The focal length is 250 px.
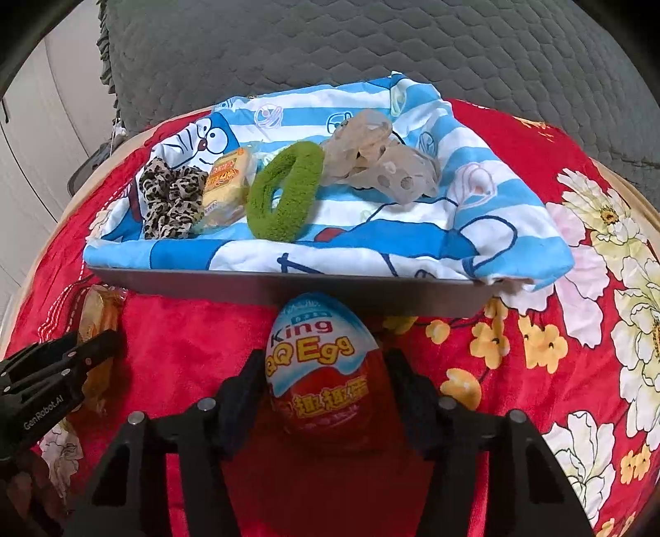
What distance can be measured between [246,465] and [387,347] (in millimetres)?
95

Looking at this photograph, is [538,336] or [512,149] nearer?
[538,336]

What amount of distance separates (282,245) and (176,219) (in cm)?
11.2

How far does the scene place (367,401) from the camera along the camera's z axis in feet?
0.271

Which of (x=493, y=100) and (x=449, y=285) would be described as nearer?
(x=449, y=285)

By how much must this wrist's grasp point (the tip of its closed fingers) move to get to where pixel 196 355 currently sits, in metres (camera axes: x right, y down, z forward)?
(-0.080, 0.003, 0.004)

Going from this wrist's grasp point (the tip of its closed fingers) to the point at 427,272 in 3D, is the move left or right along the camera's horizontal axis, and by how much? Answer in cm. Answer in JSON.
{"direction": "right", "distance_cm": 4.3}

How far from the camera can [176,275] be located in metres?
0.127

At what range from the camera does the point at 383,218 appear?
16.7 centimetres

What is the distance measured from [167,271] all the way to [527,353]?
0.204 meters

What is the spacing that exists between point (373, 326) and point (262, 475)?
9.7cm

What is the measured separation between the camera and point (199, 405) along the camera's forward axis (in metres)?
0.068

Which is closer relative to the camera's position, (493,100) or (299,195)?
(299,195)

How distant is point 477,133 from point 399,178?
20.1 centimetres

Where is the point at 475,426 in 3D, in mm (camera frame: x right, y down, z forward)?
(44, 41, 58)

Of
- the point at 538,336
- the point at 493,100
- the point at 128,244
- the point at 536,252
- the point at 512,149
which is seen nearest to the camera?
the point at 536,252

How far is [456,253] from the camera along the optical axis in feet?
0.401

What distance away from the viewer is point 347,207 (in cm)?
17.5

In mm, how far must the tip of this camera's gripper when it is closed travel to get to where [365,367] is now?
45

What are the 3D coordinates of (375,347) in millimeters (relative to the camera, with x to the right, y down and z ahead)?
(18, 23, 97)

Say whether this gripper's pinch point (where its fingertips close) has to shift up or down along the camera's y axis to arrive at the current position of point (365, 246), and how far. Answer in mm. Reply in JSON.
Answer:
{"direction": "up", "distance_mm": 61}

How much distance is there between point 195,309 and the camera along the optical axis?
0.148m

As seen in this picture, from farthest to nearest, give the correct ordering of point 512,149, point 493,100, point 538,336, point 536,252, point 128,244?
point 493,100 > point 512,149 > point 128,244 > point 538,336 > point 536,252

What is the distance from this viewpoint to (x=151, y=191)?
0.164 metres

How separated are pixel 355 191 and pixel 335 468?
0.572ft

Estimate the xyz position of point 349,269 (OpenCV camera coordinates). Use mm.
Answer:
(9, -9, 113)

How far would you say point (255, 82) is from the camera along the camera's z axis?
38.5 cm
